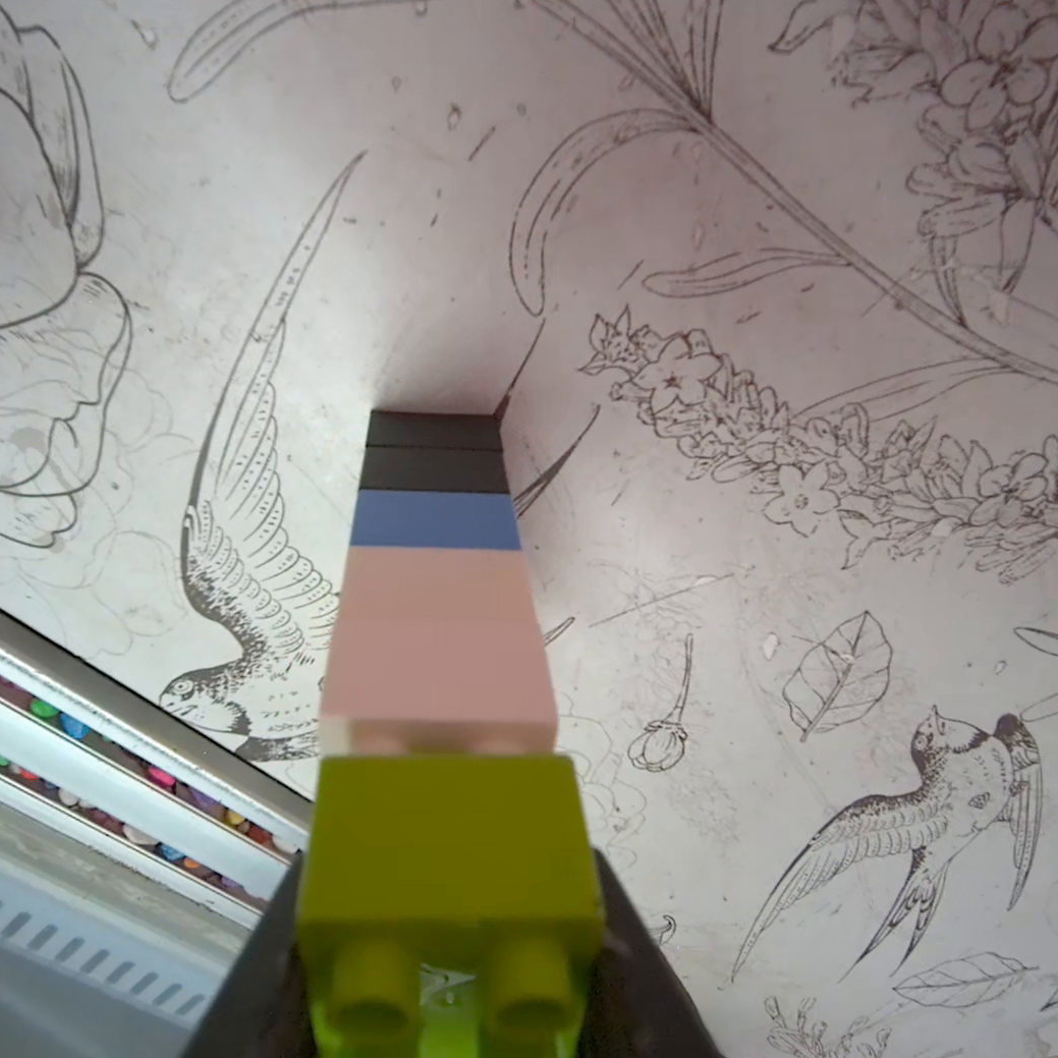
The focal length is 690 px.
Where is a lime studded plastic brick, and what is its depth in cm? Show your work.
Pixel: (453, 917)
Edges: (297, 930), (602, 934)
Apparent span = sqrt((602 - 297)^2 + (934 - 930)^2) = 305 px
Actual span: about 2.8 cm
Distance = focal length * actual span / apparent span = 690 * 2.8 / 305 = 6.3 cm
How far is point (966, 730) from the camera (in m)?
0.229
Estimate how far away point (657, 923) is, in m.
0.274
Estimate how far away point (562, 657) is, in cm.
21.0
